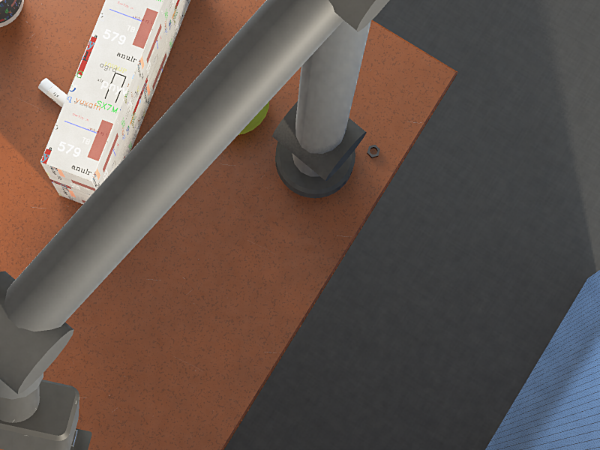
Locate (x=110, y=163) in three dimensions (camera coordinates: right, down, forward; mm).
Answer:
(-197, -64, 1976)

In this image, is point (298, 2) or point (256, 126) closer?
point (298, 2)

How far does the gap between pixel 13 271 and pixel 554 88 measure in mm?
1033

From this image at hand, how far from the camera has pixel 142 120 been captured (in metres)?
2.10

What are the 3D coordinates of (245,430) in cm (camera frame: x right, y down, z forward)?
(-7.8, 29.3, 271.3)

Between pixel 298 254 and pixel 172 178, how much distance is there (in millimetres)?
696

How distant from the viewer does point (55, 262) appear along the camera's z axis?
1441 millimetres

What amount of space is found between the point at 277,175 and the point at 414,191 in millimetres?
701

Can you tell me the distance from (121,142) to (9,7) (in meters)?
0.21

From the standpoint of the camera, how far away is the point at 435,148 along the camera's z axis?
9.132ft

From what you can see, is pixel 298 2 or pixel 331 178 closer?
pixel 298 2

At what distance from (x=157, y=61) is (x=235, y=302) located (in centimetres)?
27.6

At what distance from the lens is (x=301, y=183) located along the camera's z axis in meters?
2.06

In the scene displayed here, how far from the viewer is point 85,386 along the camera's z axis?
2057 millimetres

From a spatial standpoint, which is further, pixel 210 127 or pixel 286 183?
pixel 286 183

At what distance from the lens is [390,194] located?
109.09 inches

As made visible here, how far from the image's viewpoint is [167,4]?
195.9 cm

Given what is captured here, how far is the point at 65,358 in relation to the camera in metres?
2.06

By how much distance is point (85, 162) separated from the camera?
1.89 metres

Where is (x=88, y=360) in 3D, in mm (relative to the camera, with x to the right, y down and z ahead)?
(-230, 147, 2062)

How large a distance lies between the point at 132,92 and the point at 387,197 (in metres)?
0.89
